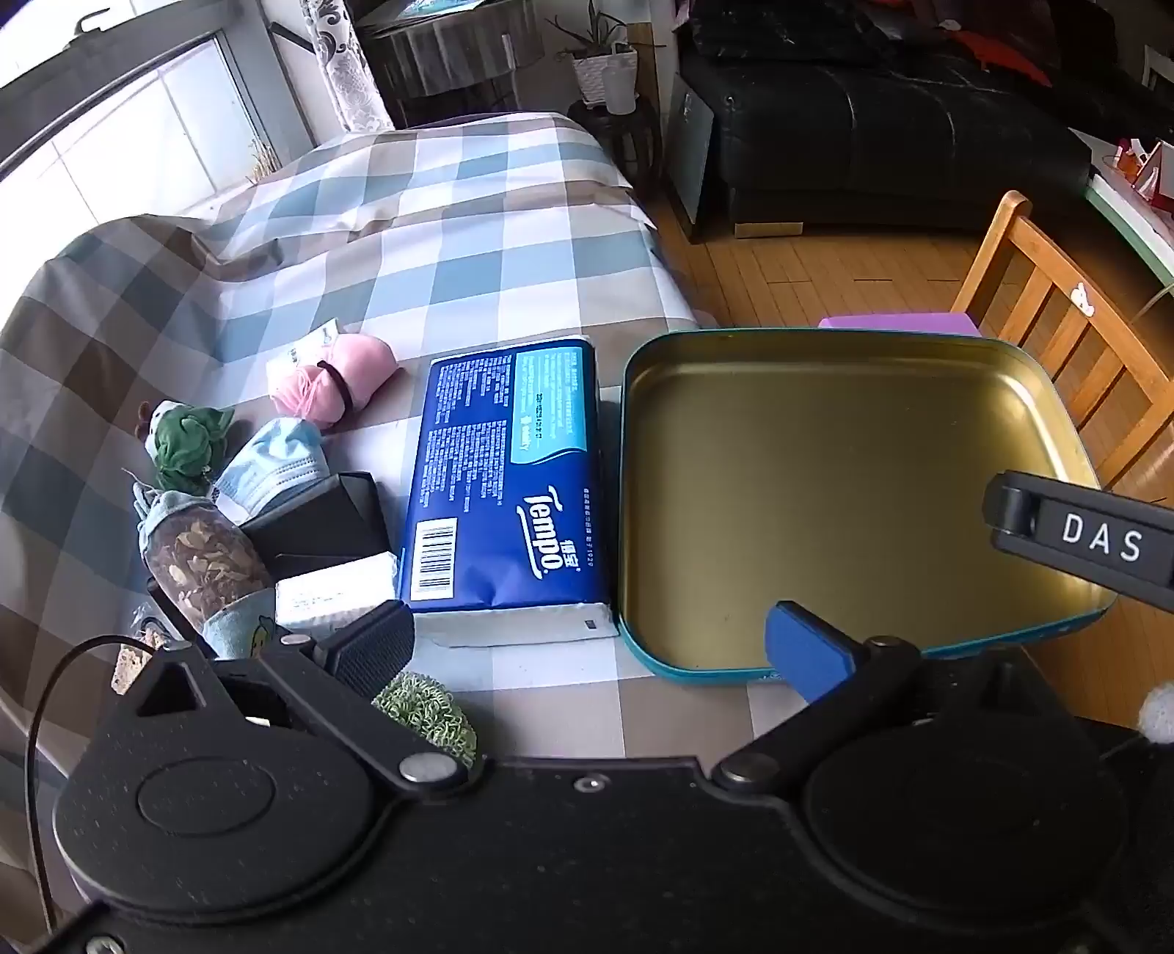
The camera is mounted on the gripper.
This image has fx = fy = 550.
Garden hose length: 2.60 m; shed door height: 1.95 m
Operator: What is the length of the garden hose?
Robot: 2.60 m
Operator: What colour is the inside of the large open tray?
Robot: Gold
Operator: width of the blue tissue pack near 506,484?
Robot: 9.0 cm
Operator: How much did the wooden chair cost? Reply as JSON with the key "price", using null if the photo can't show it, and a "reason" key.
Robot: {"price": null, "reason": "The photo doesn't show what the chair cost."}
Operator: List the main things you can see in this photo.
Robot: Tissue pack, metal tray, checked cloth, face mask, pink bundle, green scrubber, wooden chair, black sofa, potted plant, gripper
